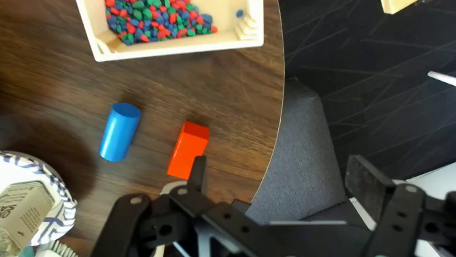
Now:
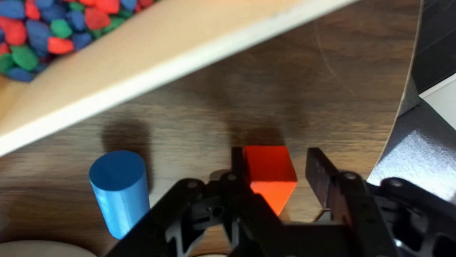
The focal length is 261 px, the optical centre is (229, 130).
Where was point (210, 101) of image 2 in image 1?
[187, 91]
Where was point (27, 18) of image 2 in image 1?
[138, 27]
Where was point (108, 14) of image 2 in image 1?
[165, 35]
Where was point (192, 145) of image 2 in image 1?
[169, 114]
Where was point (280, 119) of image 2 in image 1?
[218, 114]
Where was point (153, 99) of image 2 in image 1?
[160, 80]
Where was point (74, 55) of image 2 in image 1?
[147, 43]
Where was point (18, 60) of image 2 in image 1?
[127, 37]
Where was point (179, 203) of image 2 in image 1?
on the gripper
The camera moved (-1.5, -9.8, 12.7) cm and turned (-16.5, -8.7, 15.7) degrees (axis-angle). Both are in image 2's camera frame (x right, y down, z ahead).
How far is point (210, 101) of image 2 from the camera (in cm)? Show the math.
Match in image 1: (187, 91)
Lens distortion: small
Corrected for the turn = (187, 91) rotated by (16.5, 8.7, -15.7) degrees = (205, 19)
Parallax in y = 19 - 101 = -82 px
Pixels from centre = 19 - 130 = -111 px
Depth = (focal length · move down - pixels from centre · move ahead) / parallax = (261 · (-9.8) - (-111) · 12.7) / (-82) = (-2557.8 - (-1409.7)) / (-82) = -1148.1 / (-82) = 14.0 cm
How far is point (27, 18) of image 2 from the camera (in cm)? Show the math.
Match in image 1: (138, 27)
Lens distortion: small
Corrected for the turn = (138, 27) rotated by (16.5, 8.7, -15.7) degrees = (132, -36)
Parallax in x = 132 - 27 = 105 px
Pixels from centre = 132 - 229 = -97 px
Depth = (focal length · move right - pixels from centre · move ahead) / parallax = (261 · (-1.5) - (-97) · 12.7) / 105 = (-391.5 - (-1231.9)) / 105 = 840.4 / 105 = 8.0 cm
